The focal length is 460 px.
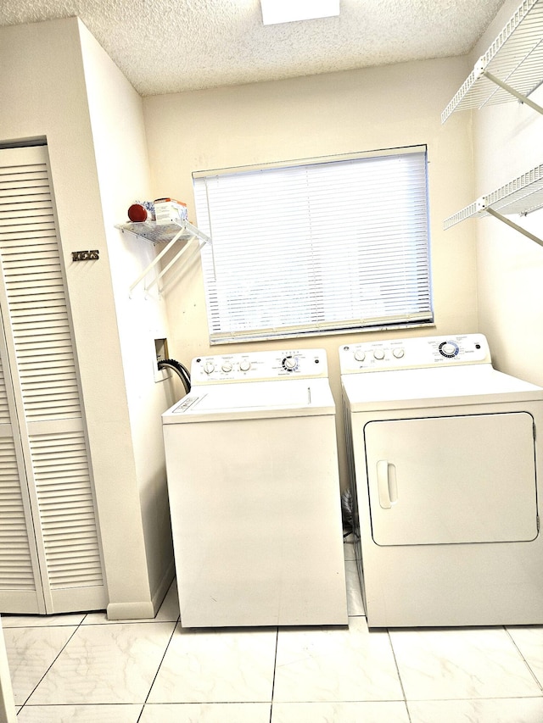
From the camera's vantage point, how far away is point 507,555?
5.73 feet

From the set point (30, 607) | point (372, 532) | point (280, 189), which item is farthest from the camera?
point (280, 189)

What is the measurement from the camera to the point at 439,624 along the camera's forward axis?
5.94 feet

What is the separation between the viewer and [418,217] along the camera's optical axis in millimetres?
2545

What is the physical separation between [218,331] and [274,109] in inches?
49.0

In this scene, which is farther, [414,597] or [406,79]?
[406,79]

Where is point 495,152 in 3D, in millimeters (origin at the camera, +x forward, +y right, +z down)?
(2174, 1049, -979)

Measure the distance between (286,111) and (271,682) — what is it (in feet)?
8.61

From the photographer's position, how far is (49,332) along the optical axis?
1999 millimetres

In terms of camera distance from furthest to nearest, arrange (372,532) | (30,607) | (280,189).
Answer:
(280,189), (30,607), (372,532)

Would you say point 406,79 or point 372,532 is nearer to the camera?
point 372,532

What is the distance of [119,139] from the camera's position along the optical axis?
2.17m

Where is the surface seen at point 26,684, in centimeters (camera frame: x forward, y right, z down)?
(173, -92, 121)

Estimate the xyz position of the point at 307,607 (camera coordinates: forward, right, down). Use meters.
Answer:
(1.86, 0.15, 0.99)

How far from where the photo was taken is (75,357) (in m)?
2.01

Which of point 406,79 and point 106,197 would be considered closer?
point 106,197

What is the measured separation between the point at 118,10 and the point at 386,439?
1.96 metres

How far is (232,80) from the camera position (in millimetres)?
2438

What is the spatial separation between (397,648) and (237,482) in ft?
2.81

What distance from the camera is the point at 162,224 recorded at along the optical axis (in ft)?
6.81

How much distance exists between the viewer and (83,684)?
67.1 inches

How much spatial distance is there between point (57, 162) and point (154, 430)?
1.26 meters

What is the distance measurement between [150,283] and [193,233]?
37cm
